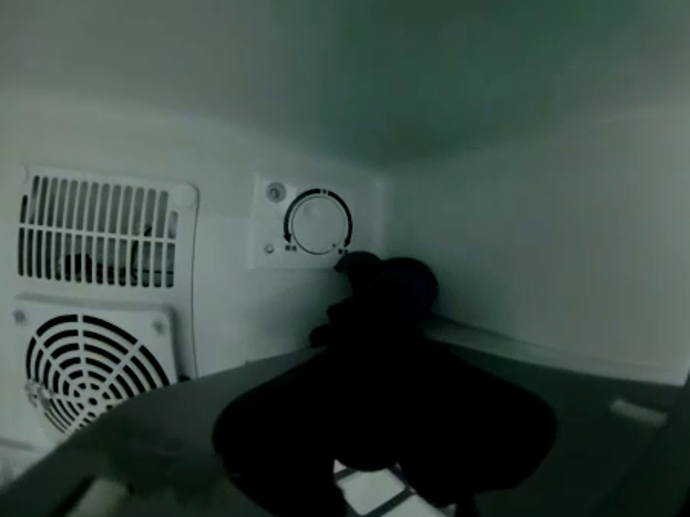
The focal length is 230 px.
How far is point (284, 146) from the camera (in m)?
0.121
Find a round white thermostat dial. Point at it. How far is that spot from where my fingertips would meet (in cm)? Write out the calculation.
Where the fingertips would meet: pixel (393, 333), depth ≈ 11.0 cm
Round white thermostat dial: pixel (321, 226), depth ≈ 13.9 cm
Ahead = object depth − fingertip depth = 13.9 − 11.0 = 2.9 cm
Right of the fingertips ≈ -4.2 cm
Down from the fingertips ≈ -5.4 cm
Straight-line distance = √(ahead² + right² + down²) = √(2.9² + (-4.2)² + (-5.4)²) = 7.4 cm
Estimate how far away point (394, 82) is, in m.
0.079
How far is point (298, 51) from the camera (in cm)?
6.4
